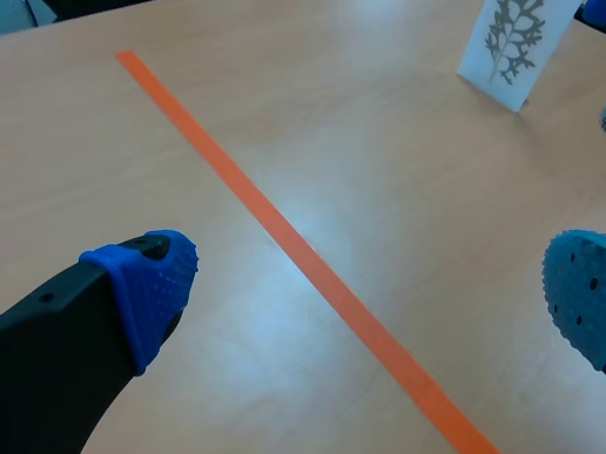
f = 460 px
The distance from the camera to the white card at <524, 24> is 17 inches.
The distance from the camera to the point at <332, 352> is 12 inches.
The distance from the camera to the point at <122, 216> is 15 inches.
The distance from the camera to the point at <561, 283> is 4 inches.
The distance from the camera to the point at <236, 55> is 20 inches.
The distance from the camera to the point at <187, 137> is 17 inches.
